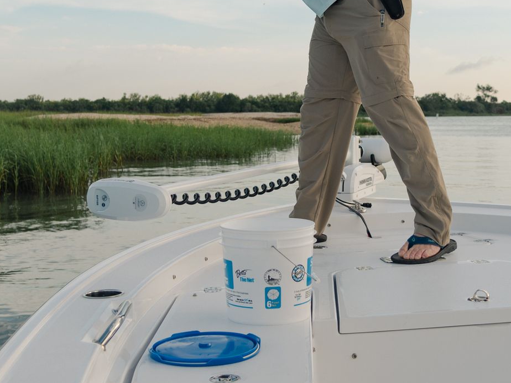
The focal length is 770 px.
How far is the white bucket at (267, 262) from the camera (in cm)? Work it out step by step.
Endpoints: (267, 214), (267, 325)
Real size ≈ 25.1 cm
Size in pixels = 325 - 214 = 111 px
Depth = focal length · real size / size in pixels = 770 · 25.1 / 111 = 174.1 cm
